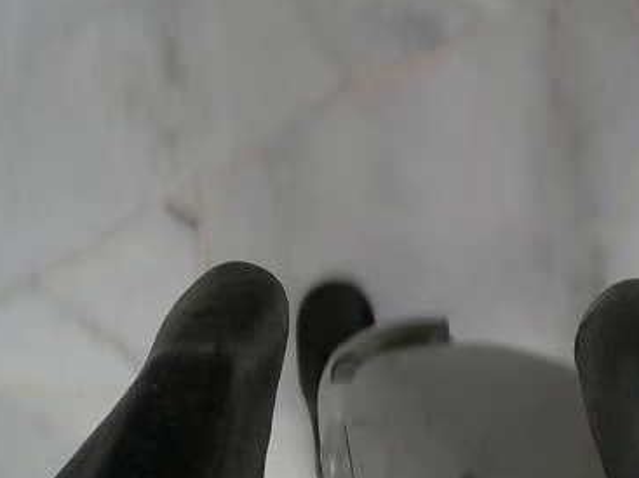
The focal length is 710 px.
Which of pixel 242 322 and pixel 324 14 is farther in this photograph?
pixel 324 14

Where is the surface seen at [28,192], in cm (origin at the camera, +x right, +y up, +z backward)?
(-24.7, 3.9, -63.1)

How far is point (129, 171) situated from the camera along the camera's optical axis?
62.9 cm

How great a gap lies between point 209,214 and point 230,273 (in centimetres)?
53.1

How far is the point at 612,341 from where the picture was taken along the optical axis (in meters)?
0.088

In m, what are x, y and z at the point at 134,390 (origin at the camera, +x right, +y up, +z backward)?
(-0.018, -0.015, -0.071)

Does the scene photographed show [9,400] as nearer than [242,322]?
No

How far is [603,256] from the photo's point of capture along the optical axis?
0.623 m

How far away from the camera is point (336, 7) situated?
0.620m

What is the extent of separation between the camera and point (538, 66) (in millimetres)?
617

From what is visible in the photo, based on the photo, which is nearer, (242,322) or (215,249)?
(242,322)

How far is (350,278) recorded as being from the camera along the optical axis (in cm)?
62.5

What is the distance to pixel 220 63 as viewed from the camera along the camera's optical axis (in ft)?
2.050

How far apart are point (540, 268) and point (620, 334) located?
1.839 ft

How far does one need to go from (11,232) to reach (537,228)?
458mm

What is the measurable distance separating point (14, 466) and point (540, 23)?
603 mm

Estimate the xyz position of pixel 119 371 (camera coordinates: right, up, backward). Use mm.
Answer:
(-174, -117, -630)

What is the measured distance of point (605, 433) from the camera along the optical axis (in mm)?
88

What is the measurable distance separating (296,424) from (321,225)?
179 millimetres

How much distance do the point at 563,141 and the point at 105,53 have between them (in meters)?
0.403

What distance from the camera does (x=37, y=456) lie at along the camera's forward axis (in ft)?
2.071
